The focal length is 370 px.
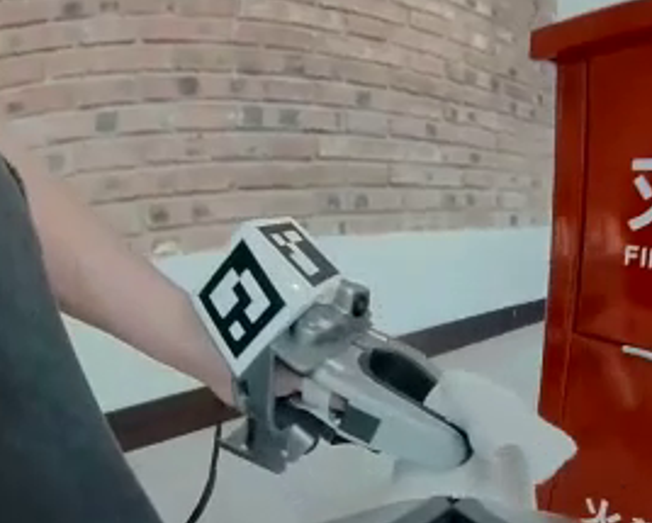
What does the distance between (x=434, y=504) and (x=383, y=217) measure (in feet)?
2.903

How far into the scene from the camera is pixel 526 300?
1116mm

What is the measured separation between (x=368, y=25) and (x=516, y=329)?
996mm

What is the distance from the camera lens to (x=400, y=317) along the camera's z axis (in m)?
0.953

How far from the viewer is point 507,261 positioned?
3.565ft

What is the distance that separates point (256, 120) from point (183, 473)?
0.708m

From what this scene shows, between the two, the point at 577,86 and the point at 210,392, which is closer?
the point at 577,86

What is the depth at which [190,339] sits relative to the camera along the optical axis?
262 millimetres

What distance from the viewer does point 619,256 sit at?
18.1 cm

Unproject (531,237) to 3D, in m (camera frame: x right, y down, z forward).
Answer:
(0.688, -0.104, 1.134)

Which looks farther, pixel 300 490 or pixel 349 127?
pixel 349 127

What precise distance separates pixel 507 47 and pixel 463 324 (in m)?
0.907

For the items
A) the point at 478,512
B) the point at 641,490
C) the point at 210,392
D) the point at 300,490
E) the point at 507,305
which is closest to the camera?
the point at 478,512

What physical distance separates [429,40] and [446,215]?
489mm

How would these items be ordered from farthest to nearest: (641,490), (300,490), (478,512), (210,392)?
(210,392)
(300,490)
(641,490)
(478,512)

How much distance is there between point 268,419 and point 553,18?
1572 millimetres

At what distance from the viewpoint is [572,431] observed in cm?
21.5

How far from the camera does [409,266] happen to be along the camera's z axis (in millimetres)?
967

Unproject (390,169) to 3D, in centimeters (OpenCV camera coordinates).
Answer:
(15.5, -23.7, 93.8)

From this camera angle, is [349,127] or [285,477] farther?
[349,127]

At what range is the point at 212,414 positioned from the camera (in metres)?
0.781

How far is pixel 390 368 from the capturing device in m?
0.248

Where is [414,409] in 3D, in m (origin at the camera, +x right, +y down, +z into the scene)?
(0.046, 0.082, 0.189)
